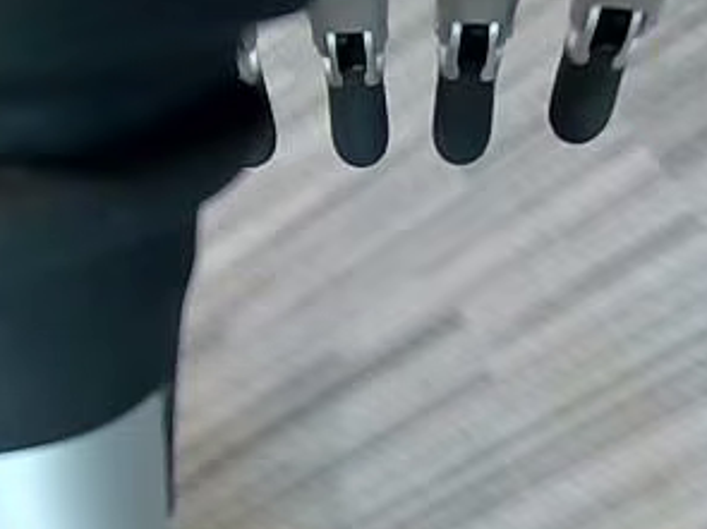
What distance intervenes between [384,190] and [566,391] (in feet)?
0.857

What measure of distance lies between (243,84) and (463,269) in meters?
0.633

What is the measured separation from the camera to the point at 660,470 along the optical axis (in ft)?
1.871

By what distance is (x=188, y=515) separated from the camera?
71.7 centimetres

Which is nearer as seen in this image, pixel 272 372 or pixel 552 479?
pixel 552 479

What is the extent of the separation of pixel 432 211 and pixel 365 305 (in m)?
0.108

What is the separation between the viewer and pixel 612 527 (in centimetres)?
57.0

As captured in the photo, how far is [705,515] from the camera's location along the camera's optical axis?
0.550m

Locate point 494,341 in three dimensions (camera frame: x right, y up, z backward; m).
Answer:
(0.121, -0.066, -0.651)

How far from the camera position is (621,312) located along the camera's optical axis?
24.29 inches

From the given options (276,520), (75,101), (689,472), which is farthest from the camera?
(276,520)

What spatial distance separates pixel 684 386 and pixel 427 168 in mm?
299

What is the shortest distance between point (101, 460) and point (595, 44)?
118mm

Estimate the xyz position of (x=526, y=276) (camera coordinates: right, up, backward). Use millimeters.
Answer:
(148, -11, -659)

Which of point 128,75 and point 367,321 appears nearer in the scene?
point 128,75

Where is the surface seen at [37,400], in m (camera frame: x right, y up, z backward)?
(-0.026, -0.011, -0.060)

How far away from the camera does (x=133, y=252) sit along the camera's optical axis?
0.059 metres

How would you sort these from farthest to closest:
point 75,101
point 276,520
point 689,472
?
1. point 276,520
2. point 689,472
3. point 75,101

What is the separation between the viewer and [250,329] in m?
0.756

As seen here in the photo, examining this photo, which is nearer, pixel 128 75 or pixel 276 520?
pixel 128 75

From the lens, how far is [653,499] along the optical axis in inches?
22.29

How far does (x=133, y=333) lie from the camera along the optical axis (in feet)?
0.199

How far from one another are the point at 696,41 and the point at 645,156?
0.357ft
